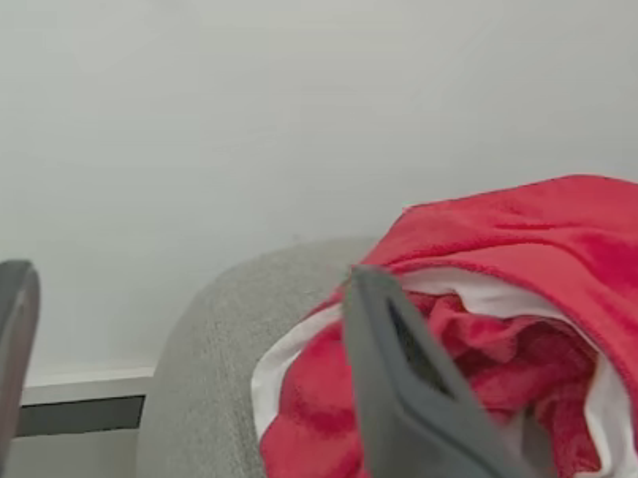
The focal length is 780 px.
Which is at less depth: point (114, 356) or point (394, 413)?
Point (394, 413)
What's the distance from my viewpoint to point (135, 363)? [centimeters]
72.6 cm
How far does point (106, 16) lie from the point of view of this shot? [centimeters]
56.5 cm
